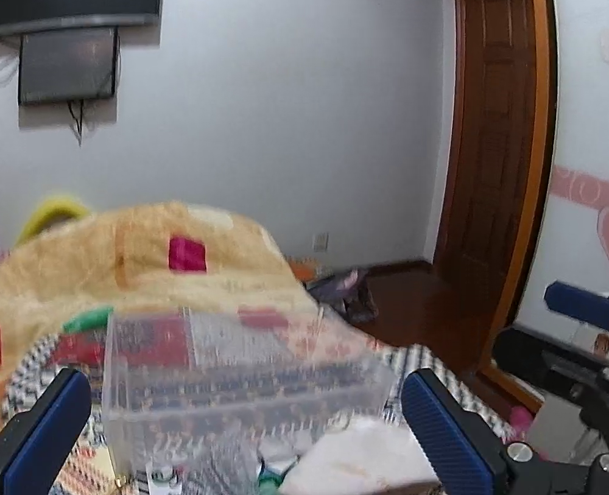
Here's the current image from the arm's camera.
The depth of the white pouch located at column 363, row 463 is 0.2 m.
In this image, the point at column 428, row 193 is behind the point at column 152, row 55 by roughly 1.0 m.
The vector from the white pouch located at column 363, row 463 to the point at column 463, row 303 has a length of 2.1 m.
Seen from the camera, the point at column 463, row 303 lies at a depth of 2.1 m.
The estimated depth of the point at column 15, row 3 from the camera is 0.9 m.
